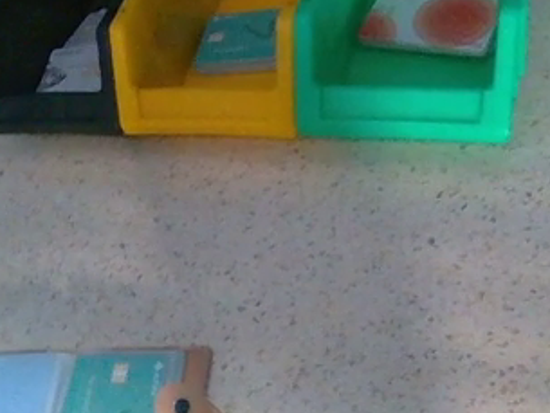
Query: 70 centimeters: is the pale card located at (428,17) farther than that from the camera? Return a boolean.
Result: false
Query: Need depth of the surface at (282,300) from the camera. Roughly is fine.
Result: Estimated at 39 centimeters.
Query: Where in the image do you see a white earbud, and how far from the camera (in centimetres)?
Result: I can't spot any white earbud.
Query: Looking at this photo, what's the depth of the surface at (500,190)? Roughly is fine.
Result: Roughly 39 centimeters.
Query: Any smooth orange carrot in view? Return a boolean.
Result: false
